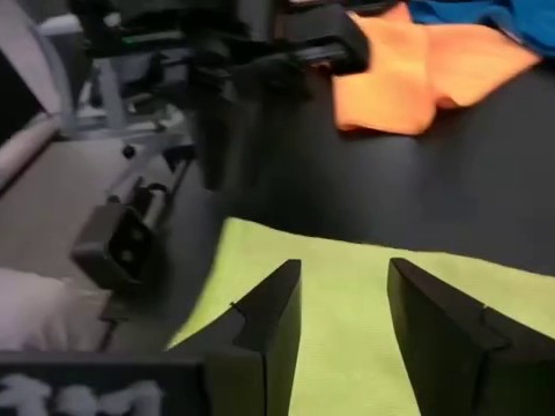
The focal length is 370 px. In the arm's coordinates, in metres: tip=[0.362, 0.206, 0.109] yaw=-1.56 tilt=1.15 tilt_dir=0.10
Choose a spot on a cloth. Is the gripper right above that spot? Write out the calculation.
Cloth: pixel (350, 381)
Going straight down, the gripper lands at: (369, 402)
Gap right in the picture ≈ -0.009 m
Gap up in the picture ≈ 0.011 m
Picture right, in the arm's axes = (cos(yaw), sin(yaw)) = (cos(-1.56), sin(-1.56)) = (0.011, -1.000)
Picture up, in the arm's axes = (-sin(yaw), cos(yaw)) = (1.000, 0.011)
Move = gap right × picture right + gap up × picture up = -0.009 × (0.011, -1.000) + 0.011 × (1.000, 0.011) = (0.011, 0.009) m
Target = tip + move = (0.362, 0.206) + (0.011, 0.009) = (0.373, 0.215) m
Length of the move = √(0.011² + 0.009²) = 0.014 m
Lined up (within 0.02 m)? 0.014 < 0.02, so yes
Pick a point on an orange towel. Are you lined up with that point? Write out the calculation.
Orange towel: pixel (441, 64)
Going straight down, the gripper lands at: (369, 402)
Gap right in the picture ≈ 0.109 m
Gap up in the picture ≈ 0.316 m
Picture right, in the arm's axes = (cos(yaw), sin(yaw)) = (cos(-1.56), sin(-1.56)) = (0.011, -1.000)
Picture up, in the arm's axes = (-sin(yaw), cos(yaw)) = (1.000, 0.011)
Move = gap right × picture right + gap up × picture up = 0.109 × (0.011, -1.000) + 0.316 × (1.000, 0.011) = (0.317, -0.106) m
Target = tip + move = (0.362, 0.206) + (0.317, -0.106) = (0.679, 0.100) m
Length of the move = √(0.317² + (-0.106)²) = 0.334 m
Lined up (within 0.02 m)? 0.334 ≥ 0.02, so no
